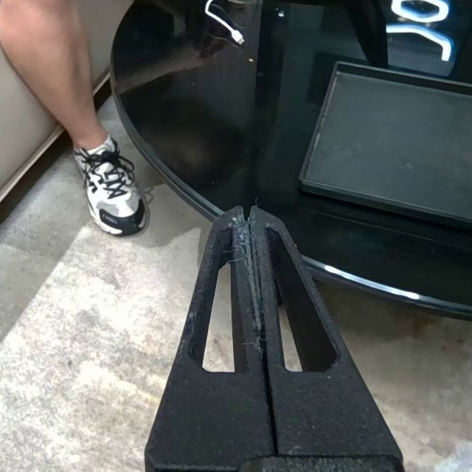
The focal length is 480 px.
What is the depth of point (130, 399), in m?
0.833
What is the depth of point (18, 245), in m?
1.053
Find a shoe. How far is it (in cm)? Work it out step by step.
Position in the image: (114, 199)
Opposite edges: (101, 151), (125, 235)
Size in pixels = √((125 − 101)² + (235 − 151)²) = 87 px
Physical size ≈ 18.6 cm
Distance = focal length × physical size ÷ size in pixels = 480 × 18.6 ÷ 87 = 102.6 cm
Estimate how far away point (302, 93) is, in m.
0.623
